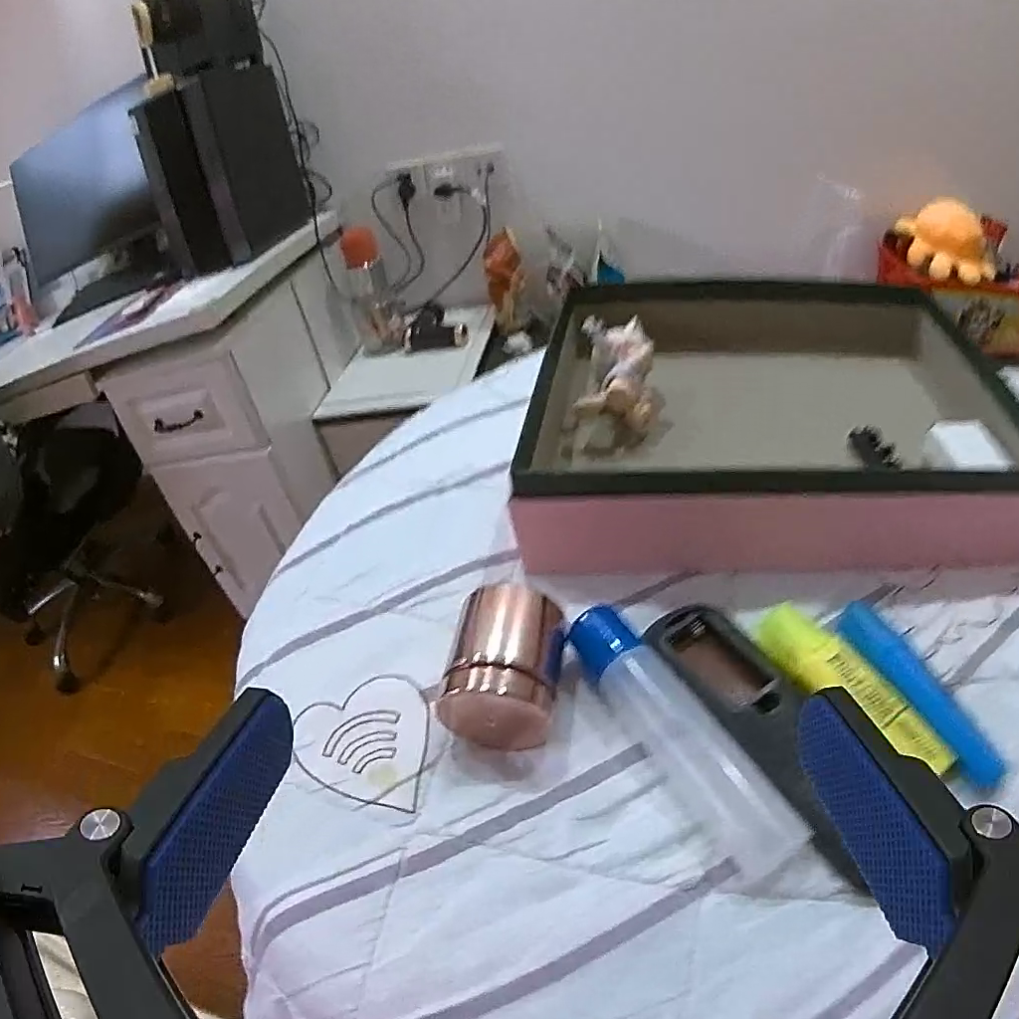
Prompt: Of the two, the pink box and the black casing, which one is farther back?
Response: the pink box

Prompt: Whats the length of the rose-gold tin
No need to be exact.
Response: approx. 66mm

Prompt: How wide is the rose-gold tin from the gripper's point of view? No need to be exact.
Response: approx. 41mm

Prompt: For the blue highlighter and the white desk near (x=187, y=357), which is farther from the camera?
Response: the white desk

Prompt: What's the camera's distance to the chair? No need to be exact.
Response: approx. 1086mm

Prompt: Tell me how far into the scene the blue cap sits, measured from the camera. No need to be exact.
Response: approx. 233mm

